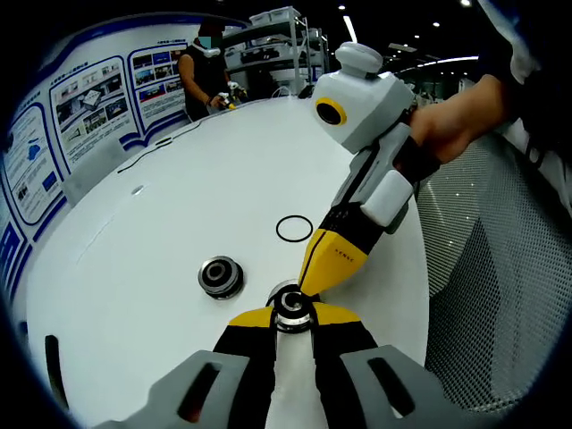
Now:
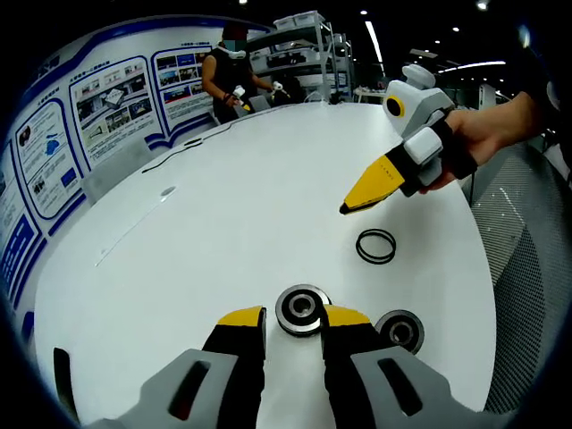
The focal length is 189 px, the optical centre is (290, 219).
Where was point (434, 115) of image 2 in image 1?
moved
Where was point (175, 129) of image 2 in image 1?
[150, 127]
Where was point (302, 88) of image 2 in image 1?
[276, 83]
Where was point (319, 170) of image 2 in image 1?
[265, 164]
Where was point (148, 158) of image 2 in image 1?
[123, 158]
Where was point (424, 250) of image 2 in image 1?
hidden
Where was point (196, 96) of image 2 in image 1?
[170, 94]
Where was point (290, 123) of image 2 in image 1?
[254, 120]
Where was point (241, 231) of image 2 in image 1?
[191, 219]
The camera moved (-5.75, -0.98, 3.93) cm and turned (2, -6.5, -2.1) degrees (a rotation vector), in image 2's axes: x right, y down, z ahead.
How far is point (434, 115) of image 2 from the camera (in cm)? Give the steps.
Same point in image 1: it moved, so can't triangulate
Depth ≈ 11.5 cm
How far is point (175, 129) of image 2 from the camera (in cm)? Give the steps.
Same point in image 1: (150, 127)
Lens distortion: too large to triangulate
Depth ≈ 175.7 cm
